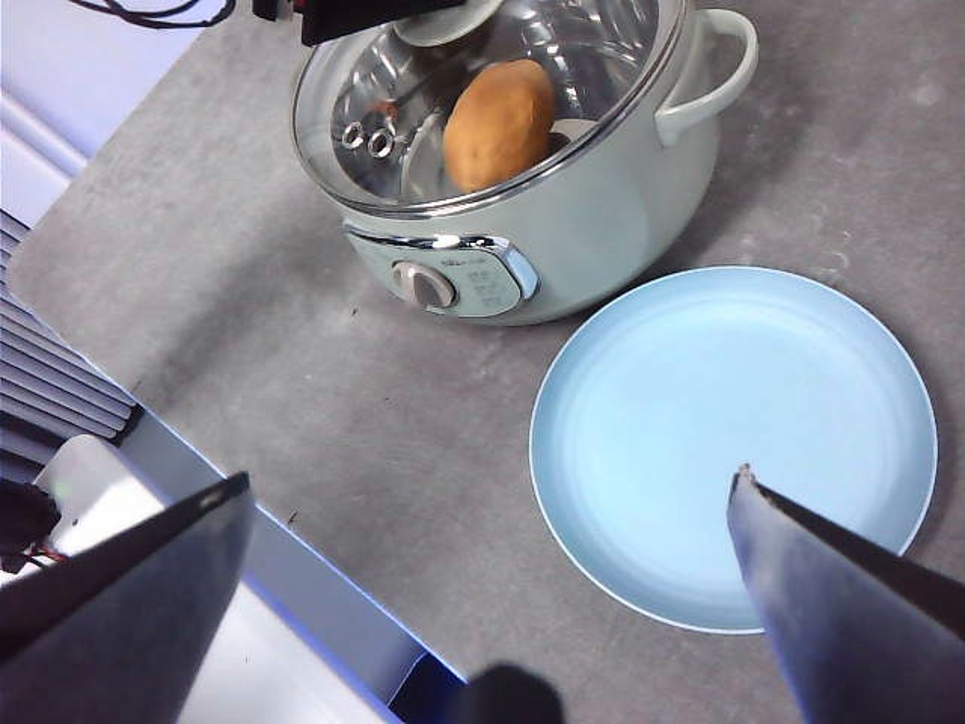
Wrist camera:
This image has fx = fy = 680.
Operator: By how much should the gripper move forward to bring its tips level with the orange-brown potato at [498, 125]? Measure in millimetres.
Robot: 314 mm.
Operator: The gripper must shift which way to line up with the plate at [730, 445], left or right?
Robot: For the plate at [730, 445], it's right.
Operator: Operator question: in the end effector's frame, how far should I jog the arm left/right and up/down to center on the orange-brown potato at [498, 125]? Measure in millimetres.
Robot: Go 3 mm right and 56 mm up.
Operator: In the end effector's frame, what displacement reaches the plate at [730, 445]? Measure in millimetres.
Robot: It's 128 mm right, 104 mm down and 210 mm forward.
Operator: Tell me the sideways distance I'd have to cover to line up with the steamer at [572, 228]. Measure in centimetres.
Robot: It's 4.2 cm right.
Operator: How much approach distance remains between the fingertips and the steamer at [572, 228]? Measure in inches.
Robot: Close to 9.6 in.
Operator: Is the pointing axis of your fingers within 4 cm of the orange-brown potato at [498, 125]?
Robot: No.
